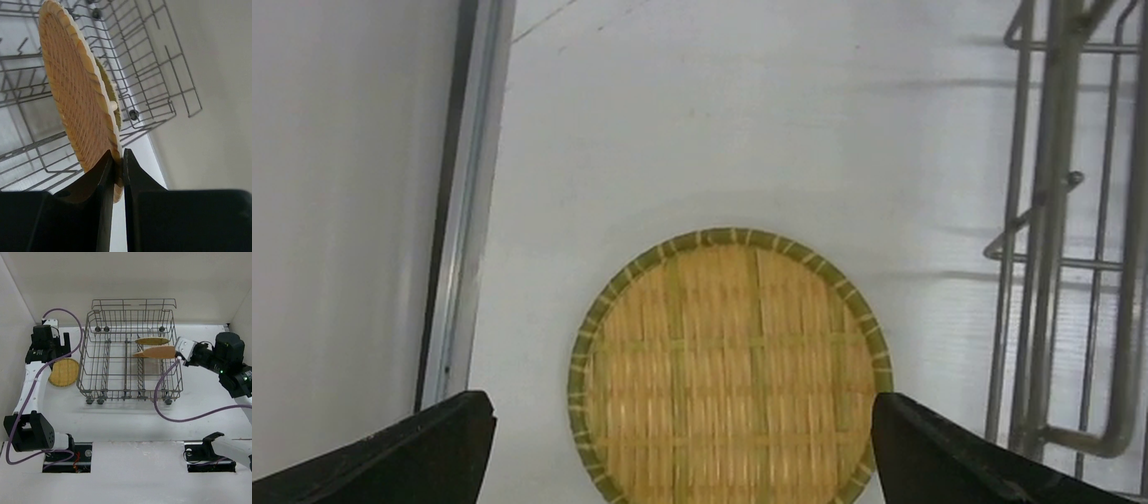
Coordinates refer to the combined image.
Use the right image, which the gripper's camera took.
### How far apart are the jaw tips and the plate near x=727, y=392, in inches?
8.4 inches

